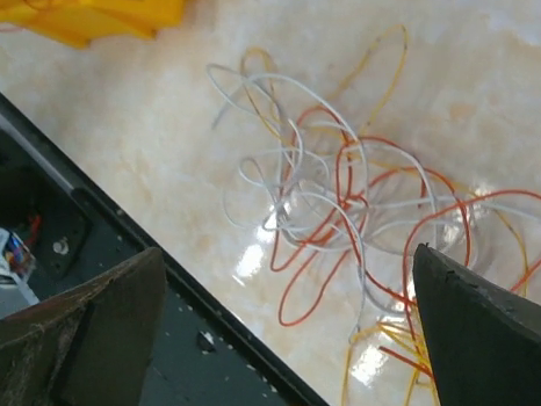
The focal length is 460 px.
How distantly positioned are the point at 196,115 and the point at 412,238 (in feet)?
0.67

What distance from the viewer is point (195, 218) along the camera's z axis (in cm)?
37.7

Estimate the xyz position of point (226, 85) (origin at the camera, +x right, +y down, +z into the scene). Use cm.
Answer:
(-3.5, -9.5, 36.7)

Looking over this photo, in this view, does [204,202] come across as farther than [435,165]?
Yes

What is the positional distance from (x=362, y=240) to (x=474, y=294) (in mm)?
202

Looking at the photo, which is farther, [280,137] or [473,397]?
[280,137]

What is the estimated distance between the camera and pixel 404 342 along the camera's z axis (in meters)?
0.28

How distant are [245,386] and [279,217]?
0.422ft

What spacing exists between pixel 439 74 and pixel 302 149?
10.5 cm

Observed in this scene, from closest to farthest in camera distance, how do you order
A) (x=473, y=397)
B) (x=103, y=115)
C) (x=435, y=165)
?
(x=473, y=397) → (x=435, y=165) → (x=103, y=115)

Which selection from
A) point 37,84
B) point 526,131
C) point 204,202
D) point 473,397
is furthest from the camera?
point 37,84

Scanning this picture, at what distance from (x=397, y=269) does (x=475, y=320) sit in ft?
0.64

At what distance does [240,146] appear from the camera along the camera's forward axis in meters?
0.36

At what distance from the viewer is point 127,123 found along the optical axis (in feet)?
1.39

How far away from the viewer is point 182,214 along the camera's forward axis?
0.38 m

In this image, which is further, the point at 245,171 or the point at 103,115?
the point at 103,115

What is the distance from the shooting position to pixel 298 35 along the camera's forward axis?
33.4 cm

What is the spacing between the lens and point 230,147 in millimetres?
362

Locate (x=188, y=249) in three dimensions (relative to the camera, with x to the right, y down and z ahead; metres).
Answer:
(-0.067, 0.038, 0.380)

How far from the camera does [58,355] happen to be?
0.08 m

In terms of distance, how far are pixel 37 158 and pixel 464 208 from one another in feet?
1.39

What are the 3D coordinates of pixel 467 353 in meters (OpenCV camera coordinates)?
(0.045, 0.034, 0.101)

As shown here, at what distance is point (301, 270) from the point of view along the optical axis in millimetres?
321
